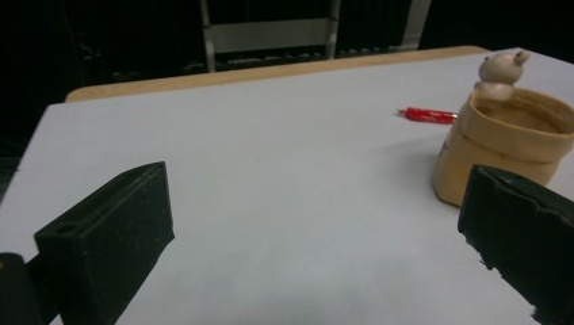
**Question:** Check whether the distance from the camera to the pen @ [427, 115] exceeds 600 millimetres.
**Answer:** no

**Question:** whats closer to the camera point [169, 115] or the pot @ [505, 145]
Use a full sentence.
**Answer:** In this photo, of point [169, 115] and the pot @ [505, 145], the one closer to the camera is the pot @ [505, 145].

**Question:** which one is more distant point [425, 138] or point [432, 85]
Use a full sentence.
**Answer:** Looking at point [425, 138] and point [432, 85], the one further back is point [432, 85].

**Question:** distance the pot @ [505, 145] and the pen @ [427, 115]
Give it in mm. Tell me briefly.
**Answer:** Straight-line distance, the pot @ [505, 145] to the pen @ [427, 115]: 160 millimetres.

**Question:** Need the farther of point [183, 53] and point [470, 248] from the camera. Use a full sentence.
**Answer:** Comparing point [470, 248] and point [183, 53], the more distant object is point [183, 53].

**Question:** What's the depth to point [326, 247] in mm? Use a full sentence.
**Answer:** The picture puts point [326, 247] at a depth of 200 millimetres.

**Question:** depth from camera for point [85, 140]
Give it in mm. Use a full sentence.
**Answer:** From the look of it, point [85, 140] is 293 millimetres from the camera.

